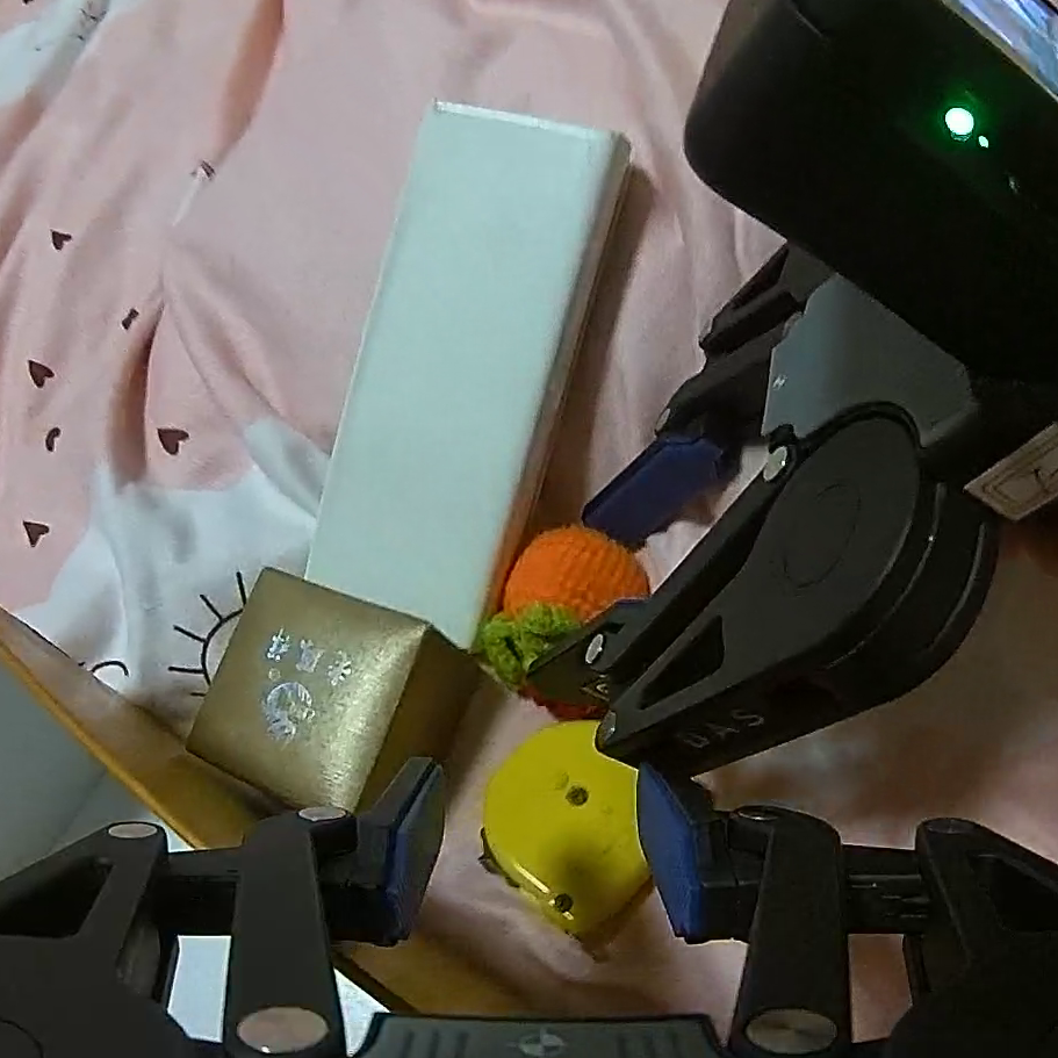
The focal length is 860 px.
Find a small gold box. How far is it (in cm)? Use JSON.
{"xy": [333, 689], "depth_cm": 21.3}
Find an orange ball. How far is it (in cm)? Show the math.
Position in the image: (571, 568)
Opposite edges: (511, 568), (646, 578)
Size in the image = sqrt((646 - 511)**2 + (578 - 568)**2) = 135 px
Real size ~ 3.6 cm
Depth = focal length * real size / size in the image = 860 * 3.6 / 135 = 22.9 cm
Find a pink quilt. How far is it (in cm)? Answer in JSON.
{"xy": [43, 317], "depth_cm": 34.5}
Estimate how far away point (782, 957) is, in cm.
7.1
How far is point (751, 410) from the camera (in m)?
0.20
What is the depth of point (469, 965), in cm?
20.1
